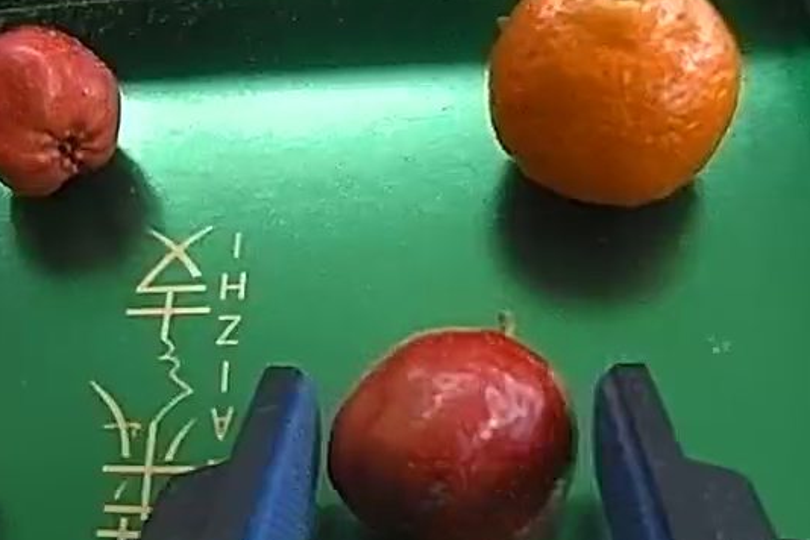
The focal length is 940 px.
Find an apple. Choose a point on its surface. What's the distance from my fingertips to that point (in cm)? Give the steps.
Where the fingertips would meet: pixel (460, 404), depth ≈ 12.9 cm
Apple: pixel (452, 445), depth ≈ 11.3 cm
Ahead = object depth - fingertip depth = 11.3 - 12.9 = -1.6 cm
Right of the fingertips ≈ -0.1 cm
Down from the fingertips ≈ 0.1 cm
Straight-line distance = sqrt(ahead^2 + right^2 + down^2) = sqrt((-1.6)^2 + (-0.1)^2 + 0.1^2) = 1.6 cm
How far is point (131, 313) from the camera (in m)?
0.160
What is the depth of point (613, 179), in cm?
15.8
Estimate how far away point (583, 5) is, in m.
0.156
